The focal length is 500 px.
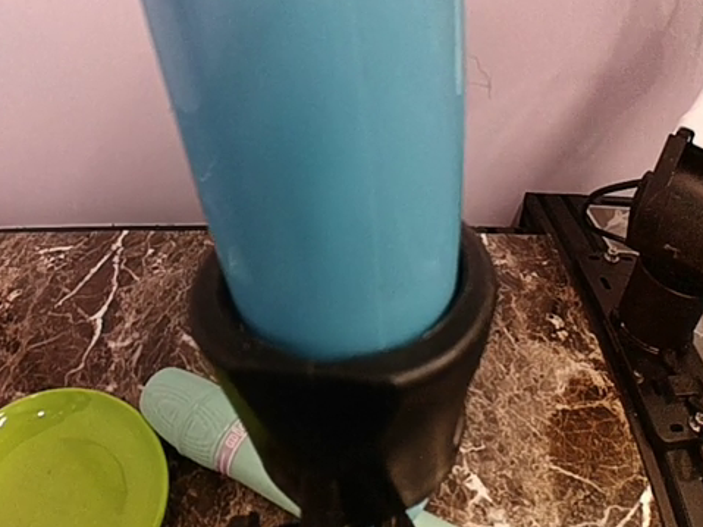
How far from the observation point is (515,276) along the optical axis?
0.405 meters

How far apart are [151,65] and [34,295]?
24.7 centimetres

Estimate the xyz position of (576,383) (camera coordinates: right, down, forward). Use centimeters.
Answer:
(15.3, 8.0, 31.1)

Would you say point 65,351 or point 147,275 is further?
point 147,275

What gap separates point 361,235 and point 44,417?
0.308 m

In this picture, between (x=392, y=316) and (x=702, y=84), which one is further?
(x=702, y=84)

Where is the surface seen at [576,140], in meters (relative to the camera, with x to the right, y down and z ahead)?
(0.236, -0.127, 0.481)

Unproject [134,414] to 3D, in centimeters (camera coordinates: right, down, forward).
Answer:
(-12.6, 8.9, 26.7)

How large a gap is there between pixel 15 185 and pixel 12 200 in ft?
0.081

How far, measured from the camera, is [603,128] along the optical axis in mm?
473

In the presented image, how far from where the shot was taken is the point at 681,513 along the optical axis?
0.744ft

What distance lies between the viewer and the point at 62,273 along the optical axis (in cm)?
40.4

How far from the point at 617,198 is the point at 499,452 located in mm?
350

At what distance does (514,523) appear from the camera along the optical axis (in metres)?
0.235

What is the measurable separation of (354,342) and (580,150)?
511 millimetres

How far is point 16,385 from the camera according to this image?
0.299 metres

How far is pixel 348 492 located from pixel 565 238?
0.429 m

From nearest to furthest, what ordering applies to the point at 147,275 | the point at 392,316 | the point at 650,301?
the point at 392,316
the point at 650,301
the point at 147,275

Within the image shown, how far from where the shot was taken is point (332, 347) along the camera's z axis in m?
0.057

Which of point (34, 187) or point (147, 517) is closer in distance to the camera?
point (147, 517)

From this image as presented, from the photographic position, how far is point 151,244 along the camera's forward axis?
44.3cm

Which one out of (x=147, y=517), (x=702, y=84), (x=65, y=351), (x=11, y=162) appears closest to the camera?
(x=147, y=517)

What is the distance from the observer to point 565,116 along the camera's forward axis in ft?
1.530
